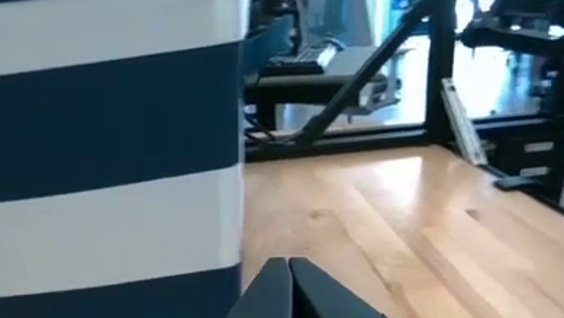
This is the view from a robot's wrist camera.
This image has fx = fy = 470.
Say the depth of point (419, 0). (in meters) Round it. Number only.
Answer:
0.73
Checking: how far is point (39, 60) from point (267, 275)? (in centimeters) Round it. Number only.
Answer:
15
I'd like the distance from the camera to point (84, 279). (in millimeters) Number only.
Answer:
230
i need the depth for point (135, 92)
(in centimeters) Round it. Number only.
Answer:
20
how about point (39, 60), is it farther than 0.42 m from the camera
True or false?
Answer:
False.
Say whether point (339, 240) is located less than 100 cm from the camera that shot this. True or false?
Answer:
True.
